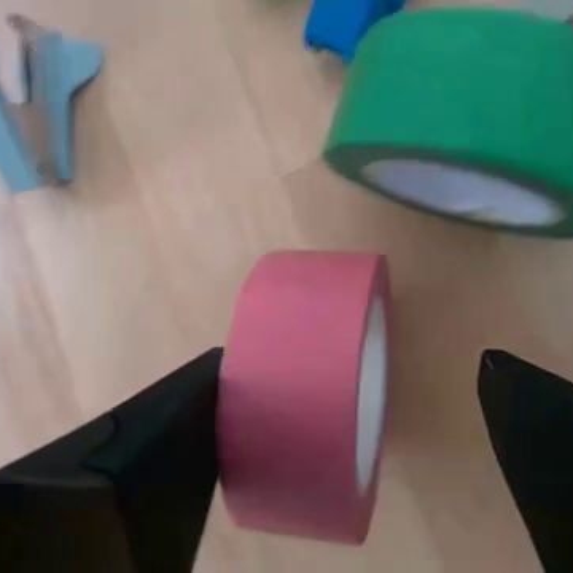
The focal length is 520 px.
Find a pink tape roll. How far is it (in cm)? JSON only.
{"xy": [303, 390], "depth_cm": 8.7}
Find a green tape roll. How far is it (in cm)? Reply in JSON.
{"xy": [492, 118], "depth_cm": 8.3}
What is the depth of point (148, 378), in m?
0.165
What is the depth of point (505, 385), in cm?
9.3
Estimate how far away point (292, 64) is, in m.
0.157
